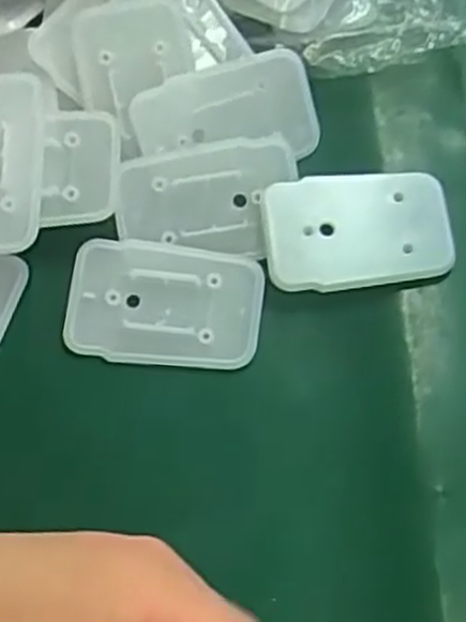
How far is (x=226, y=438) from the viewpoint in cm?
29.6

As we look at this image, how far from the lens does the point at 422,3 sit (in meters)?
0.331

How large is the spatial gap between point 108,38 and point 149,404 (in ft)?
0.440

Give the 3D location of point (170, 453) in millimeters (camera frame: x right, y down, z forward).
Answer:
(-22, 51, 298)

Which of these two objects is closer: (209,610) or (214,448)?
(209,610)

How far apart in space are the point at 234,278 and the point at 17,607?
156mm

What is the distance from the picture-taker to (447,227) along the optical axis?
30.1cm

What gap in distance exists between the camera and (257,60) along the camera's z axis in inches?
12.20

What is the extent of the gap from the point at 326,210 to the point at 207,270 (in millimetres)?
48

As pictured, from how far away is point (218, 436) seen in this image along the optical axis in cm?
29.7

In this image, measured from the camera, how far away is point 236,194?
31.2 cm

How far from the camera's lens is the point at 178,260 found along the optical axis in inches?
12.03

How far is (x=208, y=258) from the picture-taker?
1.003 feet

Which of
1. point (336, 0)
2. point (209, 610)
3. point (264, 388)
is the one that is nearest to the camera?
point (209, 610)

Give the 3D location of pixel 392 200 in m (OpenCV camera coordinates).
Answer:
(0.058, -0.040, 0.304)

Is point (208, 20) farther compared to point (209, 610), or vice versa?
point (208, 20)

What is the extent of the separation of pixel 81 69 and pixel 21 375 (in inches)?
4.55

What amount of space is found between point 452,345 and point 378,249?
0.043 metres

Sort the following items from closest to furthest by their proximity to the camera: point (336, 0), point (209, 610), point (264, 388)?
point (209, 610) < point (264, 388) < point (336, 0)

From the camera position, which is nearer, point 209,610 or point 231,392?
point 209,610

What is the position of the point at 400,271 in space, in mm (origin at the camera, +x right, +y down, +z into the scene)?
(60, -14, 296)

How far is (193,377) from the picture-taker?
298mm

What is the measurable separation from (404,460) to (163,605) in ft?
0.415
